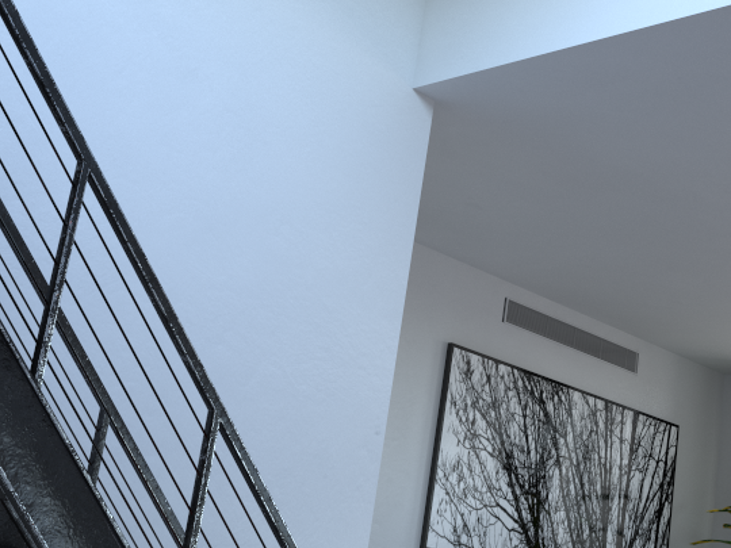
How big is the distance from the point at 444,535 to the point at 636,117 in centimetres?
326

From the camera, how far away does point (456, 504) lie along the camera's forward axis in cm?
745

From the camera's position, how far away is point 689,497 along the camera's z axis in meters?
9.30

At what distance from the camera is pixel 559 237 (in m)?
6.88

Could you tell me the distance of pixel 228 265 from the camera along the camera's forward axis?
173 inches

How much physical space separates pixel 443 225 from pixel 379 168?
2067mm

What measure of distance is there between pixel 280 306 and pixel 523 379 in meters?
3.74

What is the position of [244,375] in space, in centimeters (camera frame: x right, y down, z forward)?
(-45, 37, 440)

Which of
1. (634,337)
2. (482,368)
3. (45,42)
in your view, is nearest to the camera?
(45,42)

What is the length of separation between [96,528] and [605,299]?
18.3 feet

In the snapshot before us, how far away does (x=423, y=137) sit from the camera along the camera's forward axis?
203 inches

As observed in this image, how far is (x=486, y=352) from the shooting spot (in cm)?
780

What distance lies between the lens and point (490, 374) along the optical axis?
7764mm

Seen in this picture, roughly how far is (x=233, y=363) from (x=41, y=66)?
1684mm

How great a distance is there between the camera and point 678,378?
9.33 metres

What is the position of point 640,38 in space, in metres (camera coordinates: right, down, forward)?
(1.00, -0.86, 4.40)

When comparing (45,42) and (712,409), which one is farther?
(712,409)

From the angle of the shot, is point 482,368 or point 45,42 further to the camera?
point 482,368

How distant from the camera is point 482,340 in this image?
25.6 ft

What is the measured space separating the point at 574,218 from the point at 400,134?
1.77 meters

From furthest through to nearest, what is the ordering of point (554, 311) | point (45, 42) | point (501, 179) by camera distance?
point (554, 311), point (501, 179), point (45, 42)

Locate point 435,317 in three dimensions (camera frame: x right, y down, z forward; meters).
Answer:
(0.43, 0.27, 7.49)
